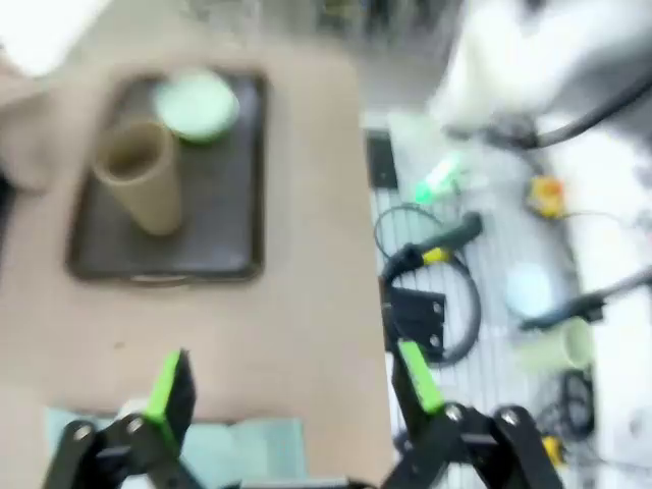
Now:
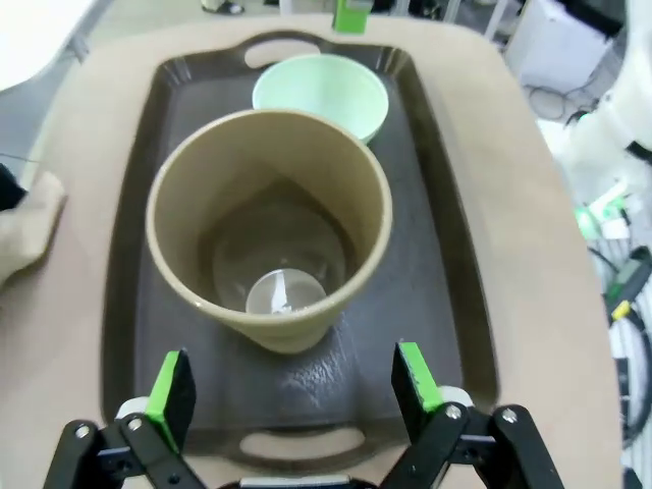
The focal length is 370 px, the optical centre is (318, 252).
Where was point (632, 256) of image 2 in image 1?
[460, 217]
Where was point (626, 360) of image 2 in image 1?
[439, 295]
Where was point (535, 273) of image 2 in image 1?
[316, 207]
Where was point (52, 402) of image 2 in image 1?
[37, 267]
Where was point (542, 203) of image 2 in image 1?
[337, 167]
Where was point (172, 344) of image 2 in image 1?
[105, 232]
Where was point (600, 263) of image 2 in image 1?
[430, 222]
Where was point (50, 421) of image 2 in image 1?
[34, 277]
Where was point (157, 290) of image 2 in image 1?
[101, 206]
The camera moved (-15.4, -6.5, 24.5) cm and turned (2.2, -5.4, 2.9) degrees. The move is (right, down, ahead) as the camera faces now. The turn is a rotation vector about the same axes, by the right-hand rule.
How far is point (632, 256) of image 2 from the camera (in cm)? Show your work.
Same point in image 1: (460, 217)
Lens distortion: too large to triangulate
Depth ≈ 44.5 cm
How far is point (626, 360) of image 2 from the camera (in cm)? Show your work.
Same point in image 1: (439, 295)
Lens distortion: too large to triangulate
Depth ≈ 39.7 cm
